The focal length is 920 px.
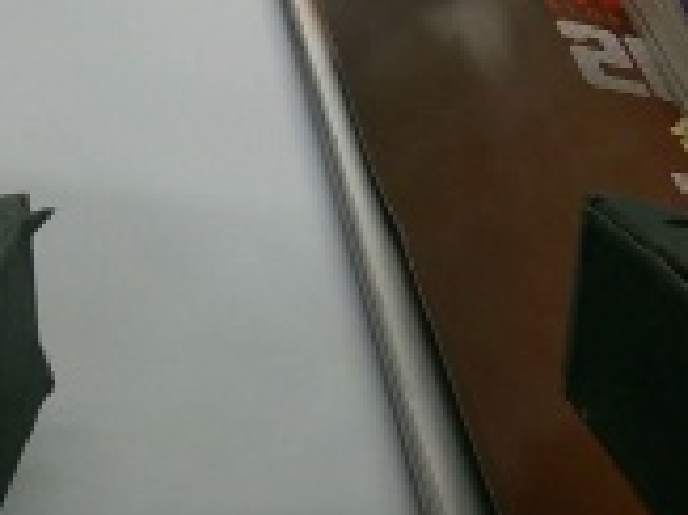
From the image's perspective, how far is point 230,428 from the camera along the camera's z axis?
125mm

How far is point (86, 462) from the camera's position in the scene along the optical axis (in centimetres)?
11.3

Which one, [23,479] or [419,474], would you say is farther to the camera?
[419,474]

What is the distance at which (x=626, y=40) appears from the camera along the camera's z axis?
9.02 inches

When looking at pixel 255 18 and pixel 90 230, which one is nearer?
pixel 90 230

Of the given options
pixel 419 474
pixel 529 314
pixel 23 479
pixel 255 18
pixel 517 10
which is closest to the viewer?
pixel 23 479

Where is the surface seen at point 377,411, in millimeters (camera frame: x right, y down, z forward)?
(4, 22, 137)

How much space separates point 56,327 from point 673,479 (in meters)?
0.077

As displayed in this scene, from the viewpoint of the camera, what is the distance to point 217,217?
0.146 meters

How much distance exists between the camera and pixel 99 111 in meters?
0.148

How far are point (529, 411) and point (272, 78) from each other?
0.076 m

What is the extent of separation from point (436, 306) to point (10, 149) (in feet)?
0.233

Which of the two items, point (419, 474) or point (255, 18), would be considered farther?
point (255, 18)

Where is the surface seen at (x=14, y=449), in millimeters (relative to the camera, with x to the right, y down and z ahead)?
(-32, 18, 86)

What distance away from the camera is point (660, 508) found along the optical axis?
0.090 metres

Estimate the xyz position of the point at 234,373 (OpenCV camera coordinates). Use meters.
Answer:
(-0.016, 0.016, 0.130)

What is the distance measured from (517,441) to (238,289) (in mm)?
46

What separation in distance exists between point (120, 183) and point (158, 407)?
0.039 m

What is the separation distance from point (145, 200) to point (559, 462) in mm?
73

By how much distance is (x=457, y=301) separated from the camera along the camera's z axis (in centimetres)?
15.1

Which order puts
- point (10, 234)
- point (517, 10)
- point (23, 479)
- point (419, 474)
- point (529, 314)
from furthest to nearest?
point (517, 10)
point (529, 314)
point (419, 474)
point (23, 479)
point (10, 234)

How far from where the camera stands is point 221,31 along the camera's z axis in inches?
6.86

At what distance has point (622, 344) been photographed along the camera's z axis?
0.311 feet
